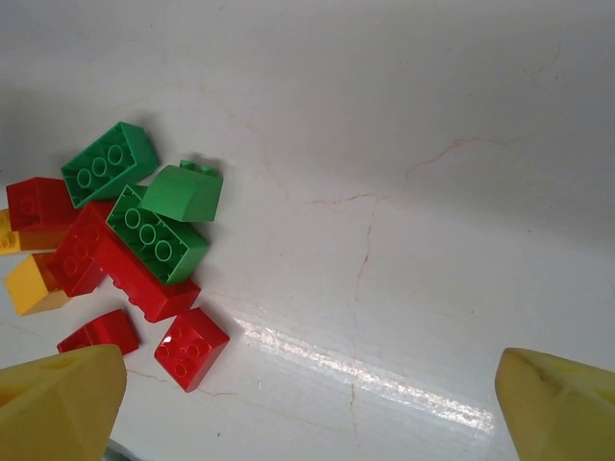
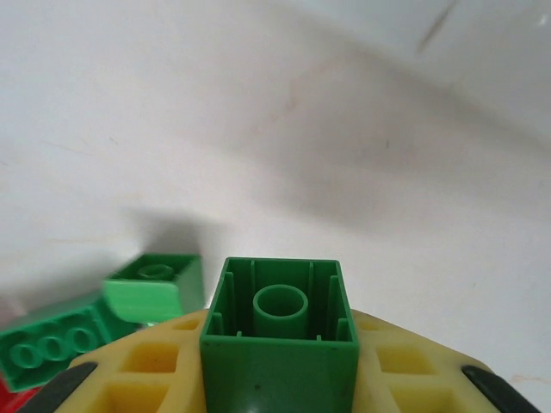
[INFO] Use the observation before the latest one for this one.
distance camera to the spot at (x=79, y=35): 28cm.
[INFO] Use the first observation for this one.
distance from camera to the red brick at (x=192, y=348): 23cm.
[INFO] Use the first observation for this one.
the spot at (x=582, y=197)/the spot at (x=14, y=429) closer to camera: The spot at (x=14, y=429).
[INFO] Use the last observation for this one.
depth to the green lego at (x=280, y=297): 9cm.
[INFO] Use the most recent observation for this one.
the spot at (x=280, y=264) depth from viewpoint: 10cm.
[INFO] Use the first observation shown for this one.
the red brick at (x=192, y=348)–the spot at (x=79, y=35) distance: 25cm.
